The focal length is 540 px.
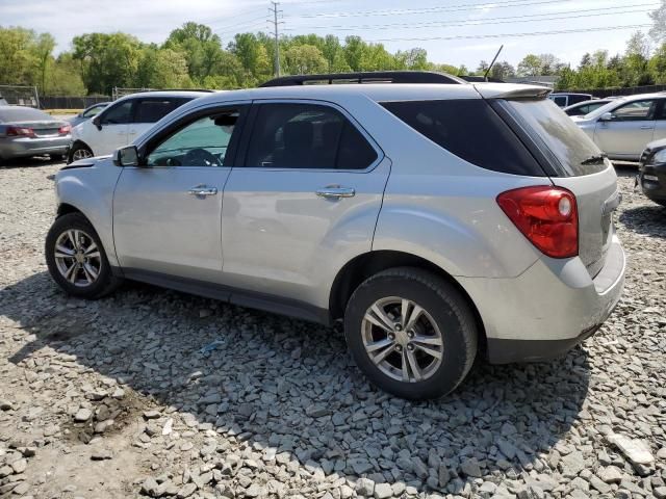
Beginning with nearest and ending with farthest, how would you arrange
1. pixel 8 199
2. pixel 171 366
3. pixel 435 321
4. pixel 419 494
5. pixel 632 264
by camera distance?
pixel 419 494
pixel 435 321
pixel 171 366
pixel 632 264
pixel 8 199

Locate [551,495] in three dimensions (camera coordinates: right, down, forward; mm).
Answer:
(1001, 1130, 2477)

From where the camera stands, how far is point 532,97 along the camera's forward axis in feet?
10.5

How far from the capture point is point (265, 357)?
3781mm

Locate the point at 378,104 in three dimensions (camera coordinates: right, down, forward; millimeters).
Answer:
(271, -869, 3230)

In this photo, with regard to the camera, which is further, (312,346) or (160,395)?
(312,346)

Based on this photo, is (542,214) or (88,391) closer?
(542,214)

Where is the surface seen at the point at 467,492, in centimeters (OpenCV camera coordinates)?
(63, 113, 251)

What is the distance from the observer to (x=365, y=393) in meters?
3.32

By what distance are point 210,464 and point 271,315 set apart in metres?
1.80

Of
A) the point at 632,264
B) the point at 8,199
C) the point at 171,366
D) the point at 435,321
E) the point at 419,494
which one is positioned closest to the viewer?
the point at 419,494

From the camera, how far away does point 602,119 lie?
12109mm

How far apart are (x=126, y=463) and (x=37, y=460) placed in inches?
18.2

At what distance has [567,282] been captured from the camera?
2736mm

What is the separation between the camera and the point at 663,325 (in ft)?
13.4

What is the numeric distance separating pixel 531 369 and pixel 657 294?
1933 millimetres

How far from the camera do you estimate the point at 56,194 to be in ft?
16.0

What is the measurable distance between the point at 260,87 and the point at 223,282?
1468 millimetres

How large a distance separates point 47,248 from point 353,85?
326cm

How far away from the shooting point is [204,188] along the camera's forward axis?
150 inches

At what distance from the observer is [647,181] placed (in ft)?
23.9

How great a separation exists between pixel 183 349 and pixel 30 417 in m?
1.06

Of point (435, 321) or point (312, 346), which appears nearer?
point (435, 321)
